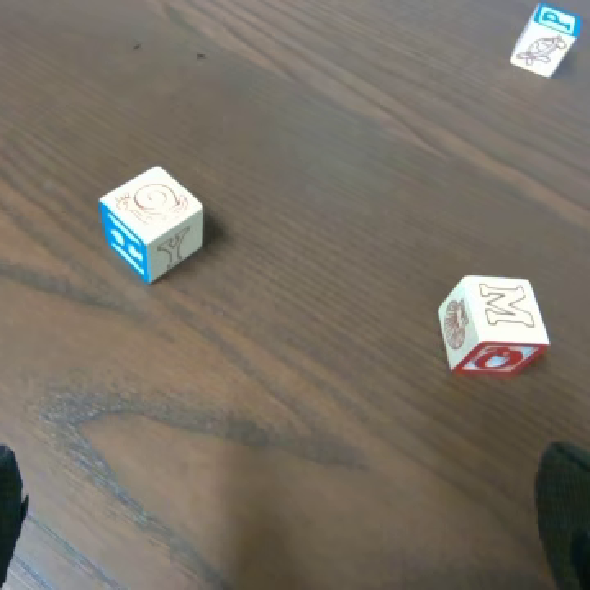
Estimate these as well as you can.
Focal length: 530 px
Tap the red-and-white block @ (495, 336) on its right side, camera view. Does the red-and-white block @ (495, 336) end up farther or closer, relative to the pale cube @ (149, 210)?
=> Closer
Right or left: which direction should I push the pale cube @ (149, 210) to close its gap with the photo's centre line?
=> Right
With 12 o'clock as straight ahead, which is closer to the direction of the red-and-white block @ (495, 336) for a viewer in front of the camera looking back at it: 9 o'clock or 3 o'clock?
=> 9 o'clock
